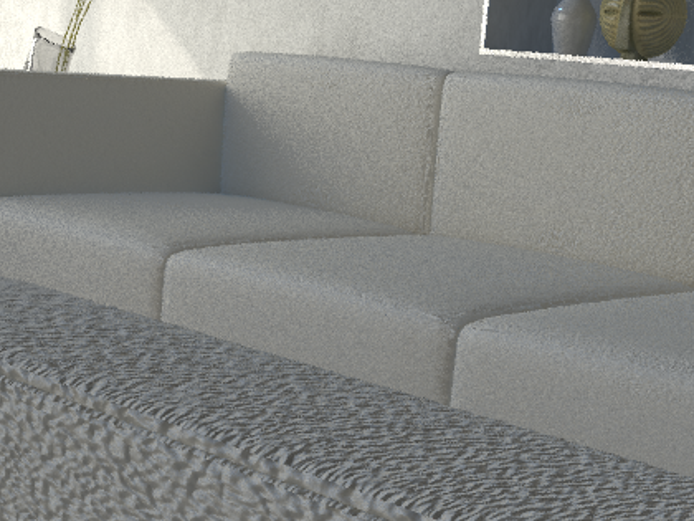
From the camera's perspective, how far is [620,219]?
2342mm

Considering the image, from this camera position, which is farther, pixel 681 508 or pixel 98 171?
pixel 98 171

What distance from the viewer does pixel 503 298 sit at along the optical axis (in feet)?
6.37

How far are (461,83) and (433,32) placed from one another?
0.37m

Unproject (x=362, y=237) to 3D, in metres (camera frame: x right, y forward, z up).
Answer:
(0.03, 2.43, 0.04)

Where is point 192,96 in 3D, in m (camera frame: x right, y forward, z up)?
(-0.31, 2.92, 0.32)

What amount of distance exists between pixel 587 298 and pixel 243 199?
37.2 inches

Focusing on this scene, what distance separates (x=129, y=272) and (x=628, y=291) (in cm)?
75

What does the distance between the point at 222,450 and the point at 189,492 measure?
14mm

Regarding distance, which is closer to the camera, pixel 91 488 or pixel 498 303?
pixel 91 488

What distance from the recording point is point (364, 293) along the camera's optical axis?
1.93 m

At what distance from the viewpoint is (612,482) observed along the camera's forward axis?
0.33 metres

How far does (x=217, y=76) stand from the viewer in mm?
3342

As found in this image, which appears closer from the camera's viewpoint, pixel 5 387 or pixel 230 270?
pixel 5 387

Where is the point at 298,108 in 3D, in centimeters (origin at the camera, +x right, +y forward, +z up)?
(-9, 283, 29)

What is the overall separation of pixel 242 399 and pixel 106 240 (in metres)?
1.95

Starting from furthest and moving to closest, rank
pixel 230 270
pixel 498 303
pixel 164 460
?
pixel 230 270
pixel 498 303
pixel 164 460

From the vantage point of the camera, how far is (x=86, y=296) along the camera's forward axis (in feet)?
7.60

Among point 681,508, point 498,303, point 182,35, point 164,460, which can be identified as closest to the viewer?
point 681,508

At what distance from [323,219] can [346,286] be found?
651 millimetres

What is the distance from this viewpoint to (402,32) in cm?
296

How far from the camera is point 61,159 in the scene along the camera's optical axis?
2718mm

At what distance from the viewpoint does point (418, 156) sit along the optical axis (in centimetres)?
263
